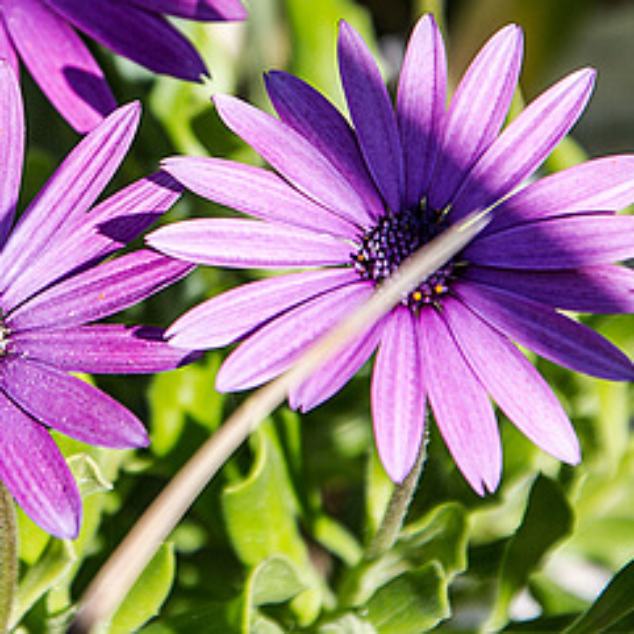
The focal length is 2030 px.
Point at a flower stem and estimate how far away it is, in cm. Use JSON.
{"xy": [395, 509], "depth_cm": 20.0}
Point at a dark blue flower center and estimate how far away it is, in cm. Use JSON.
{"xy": [401, 248], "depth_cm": 19.1}
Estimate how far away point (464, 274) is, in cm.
19.1
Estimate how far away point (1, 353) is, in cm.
19.2
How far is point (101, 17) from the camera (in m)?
0.212
